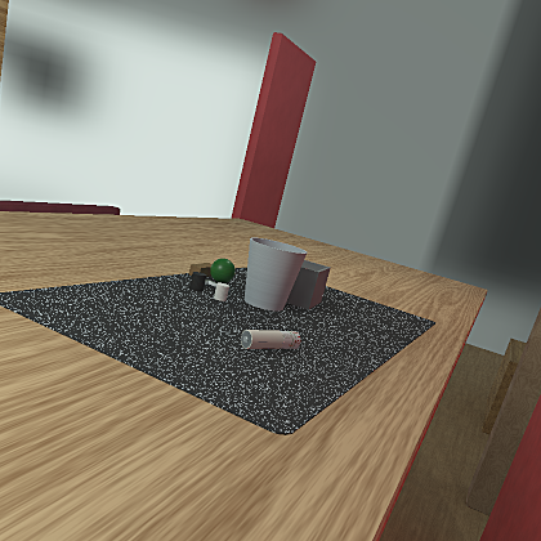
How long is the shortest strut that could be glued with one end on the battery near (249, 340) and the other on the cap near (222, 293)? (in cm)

16

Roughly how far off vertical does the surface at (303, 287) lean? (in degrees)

0

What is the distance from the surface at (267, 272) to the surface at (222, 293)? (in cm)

7

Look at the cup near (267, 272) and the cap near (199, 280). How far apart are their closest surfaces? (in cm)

6

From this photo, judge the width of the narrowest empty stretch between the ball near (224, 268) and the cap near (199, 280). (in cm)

6

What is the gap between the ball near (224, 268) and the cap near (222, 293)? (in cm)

8

